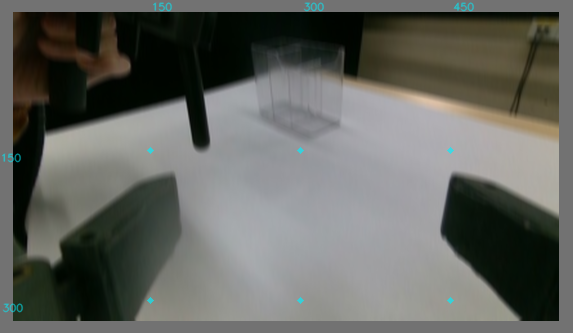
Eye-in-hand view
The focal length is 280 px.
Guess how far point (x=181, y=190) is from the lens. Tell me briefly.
That's 29.3 cm.

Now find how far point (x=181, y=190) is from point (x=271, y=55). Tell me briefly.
Around 20.7 cm.

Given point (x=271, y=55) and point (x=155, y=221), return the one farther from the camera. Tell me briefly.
Point (x=271, y=55) is further away.

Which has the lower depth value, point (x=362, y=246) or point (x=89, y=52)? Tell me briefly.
I'd say point (x=89, y=52).

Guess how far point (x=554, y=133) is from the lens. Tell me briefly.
I'd say 36.9 cm.

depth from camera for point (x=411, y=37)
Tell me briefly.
About 138.1 cm.

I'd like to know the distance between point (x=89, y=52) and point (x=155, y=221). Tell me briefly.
Straight line: 16.2 cm.

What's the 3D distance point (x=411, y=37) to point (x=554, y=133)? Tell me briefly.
About 120.6 cm.

